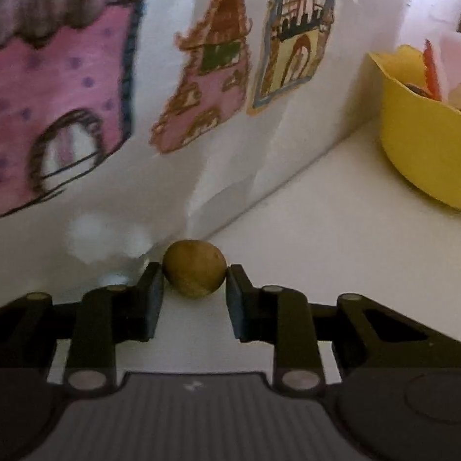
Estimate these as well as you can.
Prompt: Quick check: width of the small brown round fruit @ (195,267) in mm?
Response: Roughly 28 mm

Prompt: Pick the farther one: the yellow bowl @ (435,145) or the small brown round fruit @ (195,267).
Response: The yellow bowl

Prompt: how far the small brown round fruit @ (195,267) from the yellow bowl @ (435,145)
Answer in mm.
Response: Roughly 221 mm

